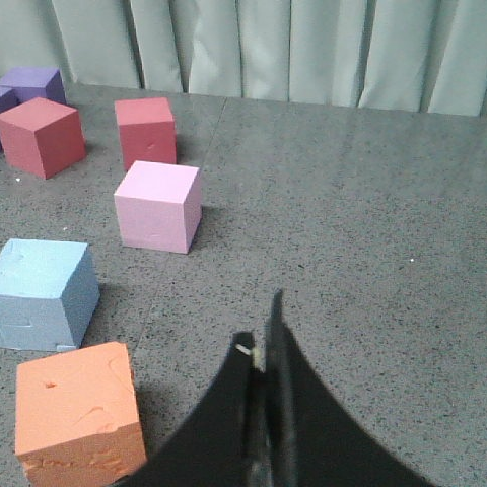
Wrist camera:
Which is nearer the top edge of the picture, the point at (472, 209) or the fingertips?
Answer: The point at (472, 209).
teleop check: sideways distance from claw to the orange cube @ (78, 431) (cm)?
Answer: 9.8 centimetres to the left.
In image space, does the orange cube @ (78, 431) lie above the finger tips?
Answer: No.
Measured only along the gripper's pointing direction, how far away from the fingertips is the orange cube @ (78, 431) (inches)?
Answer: 4.6 inches.
